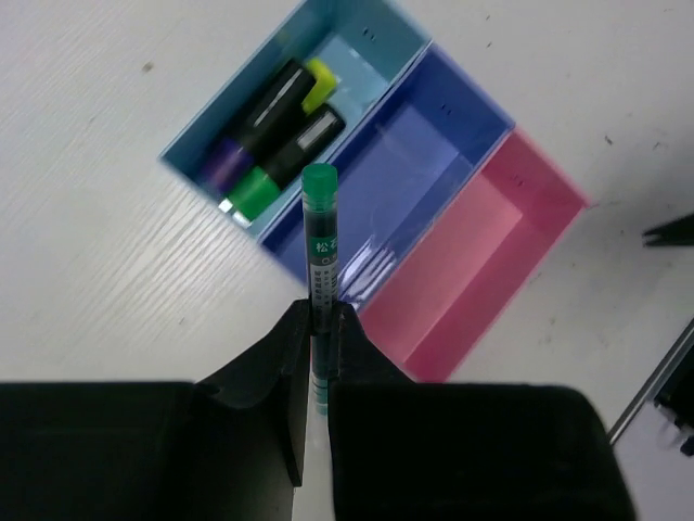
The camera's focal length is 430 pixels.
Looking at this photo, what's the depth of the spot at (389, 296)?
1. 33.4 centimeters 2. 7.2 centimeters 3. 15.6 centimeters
1
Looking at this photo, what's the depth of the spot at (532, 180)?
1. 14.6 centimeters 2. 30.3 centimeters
2
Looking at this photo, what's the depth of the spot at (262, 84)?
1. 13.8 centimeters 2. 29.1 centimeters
2
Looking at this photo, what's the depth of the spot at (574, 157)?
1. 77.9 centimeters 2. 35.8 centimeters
2
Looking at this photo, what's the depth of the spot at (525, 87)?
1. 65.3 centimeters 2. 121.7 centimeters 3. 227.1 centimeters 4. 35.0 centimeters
4
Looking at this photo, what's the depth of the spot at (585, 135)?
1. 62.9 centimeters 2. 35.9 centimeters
2
